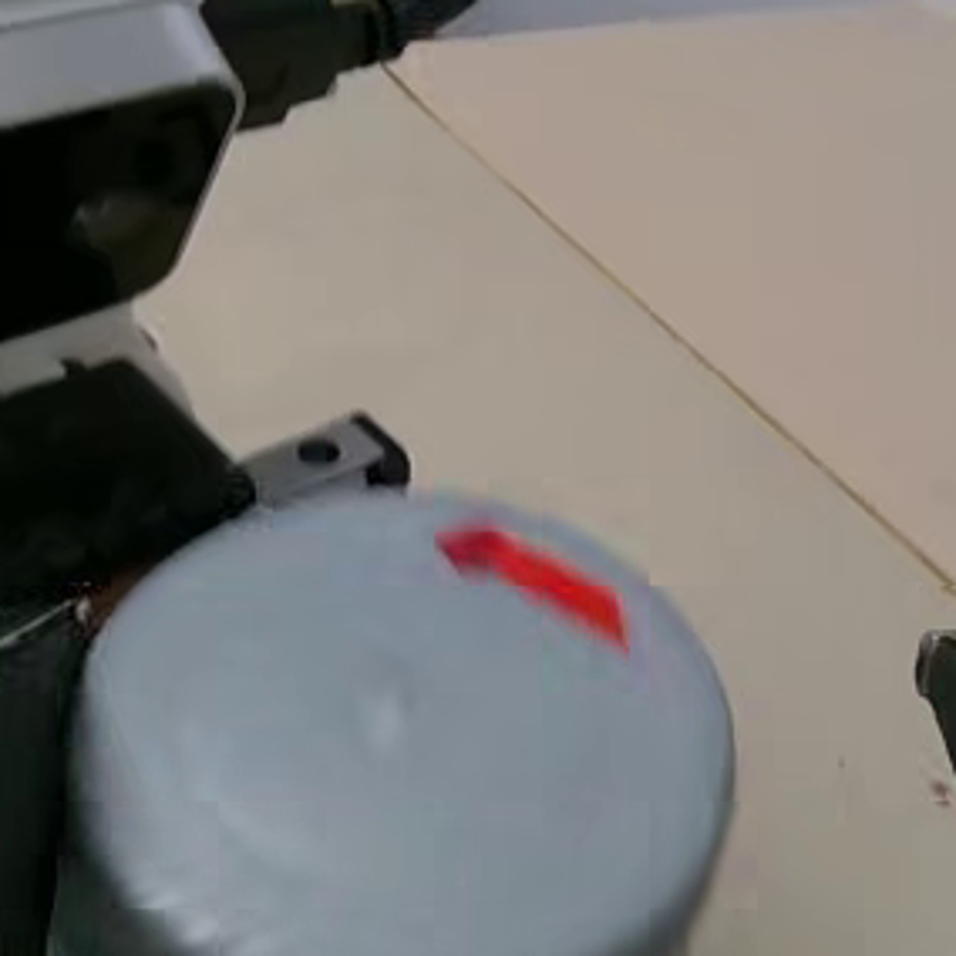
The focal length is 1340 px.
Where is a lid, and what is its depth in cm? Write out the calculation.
Position in the image: (398, 752)
Endpoints: (79, 793), (727, 739)
Span in the image = √((727 - 79)² + (793 - 739)²) = 650 px
Real span ≈ 4.6 cm
Distance from the camera = focal length × real span / span in the image = 1340 × 4.6 / 650 = 9.5 cm
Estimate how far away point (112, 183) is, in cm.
12.8
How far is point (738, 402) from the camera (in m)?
0.454
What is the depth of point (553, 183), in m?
0.584
